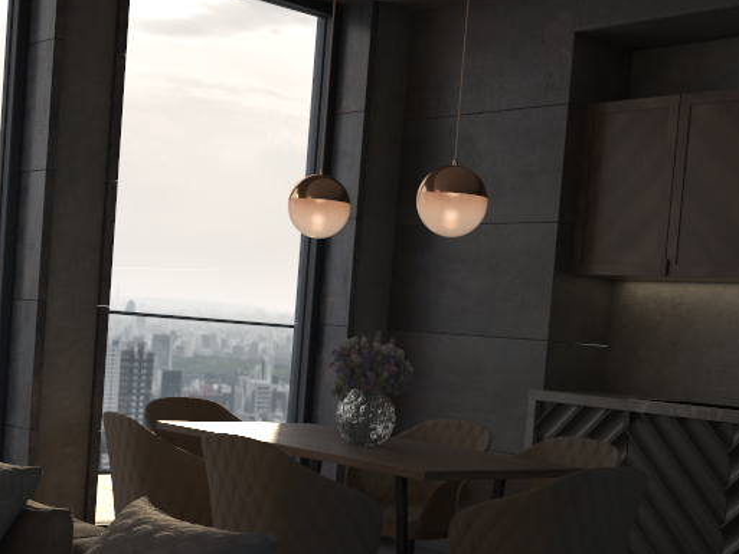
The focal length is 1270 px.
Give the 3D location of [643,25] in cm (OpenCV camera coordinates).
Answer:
(132, -120, 634)

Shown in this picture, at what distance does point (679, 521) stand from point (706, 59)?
92.6 inches

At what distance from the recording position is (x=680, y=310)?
6501 mm

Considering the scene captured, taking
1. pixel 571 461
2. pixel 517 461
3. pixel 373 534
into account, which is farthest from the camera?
pixel 571 461

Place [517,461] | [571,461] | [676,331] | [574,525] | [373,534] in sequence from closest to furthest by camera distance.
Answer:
1. [574,525]
2. [373,534]
3. [517,461]
4. [571,461]
5. [676,331]

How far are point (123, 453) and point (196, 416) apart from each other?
4.03 feet

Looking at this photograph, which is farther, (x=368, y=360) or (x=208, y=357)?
(x=208, y=357)

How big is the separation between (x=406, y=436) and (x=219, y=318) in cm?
186

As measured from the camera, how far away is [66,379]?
5987 millimetres

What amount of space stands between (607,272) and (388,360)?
2.27 m

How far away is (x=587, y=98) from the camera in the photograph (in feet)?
21.8

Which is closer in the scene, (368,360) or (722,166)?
(368,360)

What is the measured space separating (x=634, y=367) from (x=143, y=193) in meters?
2.70

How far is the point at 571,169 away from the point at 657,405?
4.53ft

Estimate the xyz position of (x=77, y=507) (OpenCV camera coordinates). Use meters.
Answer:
(-1.41, 1.11, 6.02)

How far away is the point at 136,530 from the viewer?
273 centimetres

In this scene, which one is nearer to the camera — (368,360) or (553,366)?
(368,360)

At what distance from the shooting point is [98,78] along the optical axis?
240 inches

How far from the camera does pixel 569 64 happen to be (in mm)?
6567

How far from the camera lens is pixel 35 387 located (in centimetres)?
584

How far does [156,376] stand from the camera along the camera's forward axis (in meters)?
6.64

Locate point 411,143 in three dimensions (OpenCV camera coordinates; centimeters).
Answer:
(24, -75, 737)

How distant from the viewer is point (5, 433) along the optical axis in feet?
19.7
